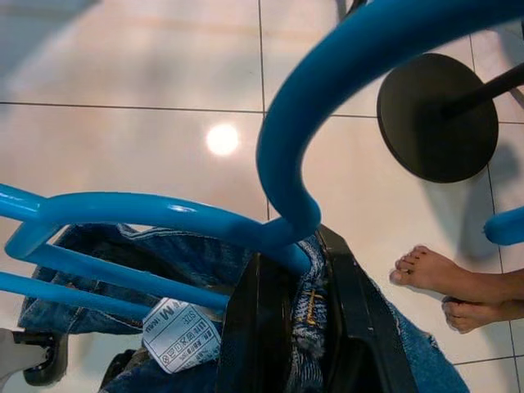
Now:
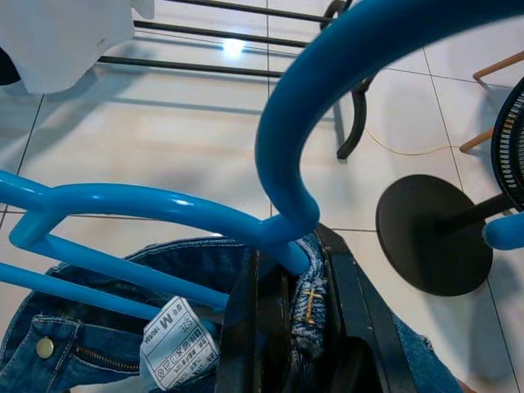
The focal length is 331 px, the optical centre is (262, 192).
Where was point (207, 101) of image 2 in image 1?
out of view
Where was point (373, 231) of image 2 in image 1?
[374, 117]
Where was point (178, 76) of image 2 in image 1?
out of view
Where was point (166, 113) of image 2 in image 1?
out of view
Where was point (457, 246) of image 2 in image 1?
[461, 131]
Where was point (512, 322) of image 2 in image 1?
[505, 207]
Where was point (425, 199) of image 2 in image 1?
[432, 81]
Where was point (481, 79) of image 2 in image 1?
out of view
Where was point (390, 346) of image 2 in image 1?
on the gripper
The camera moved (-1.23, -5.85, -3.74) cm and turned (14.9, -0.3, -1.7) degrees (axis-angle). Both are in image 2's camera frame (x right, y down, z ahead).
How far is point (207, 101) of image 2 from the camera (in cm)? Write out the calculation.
Same point in image 1: out of view, so can't triangulate
Estimated depth: about 85.5 cm
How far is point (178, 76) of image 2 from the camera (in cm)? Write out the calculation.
Same point in image 1: out of view, so can't triangulate
Estimated depth: about 86.9 cm
